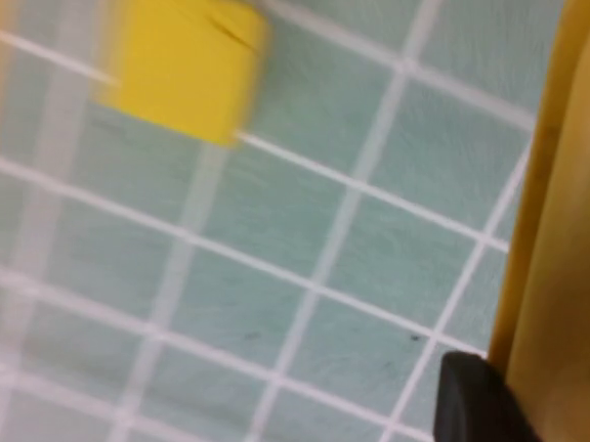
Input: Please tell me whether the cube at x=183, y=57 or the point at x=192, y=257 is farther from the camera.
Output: the point at x=192, y=257
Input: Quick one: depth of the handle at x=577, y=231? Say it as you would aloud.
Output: nine centimetres
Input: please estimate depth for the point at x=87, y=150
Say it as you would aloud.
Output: twenty-one centimetres
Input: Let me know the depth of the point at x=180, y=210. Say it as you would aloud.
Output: twenty-two centimetres
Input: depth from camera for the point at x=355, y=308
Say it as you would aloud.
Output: twenty-three centimetres
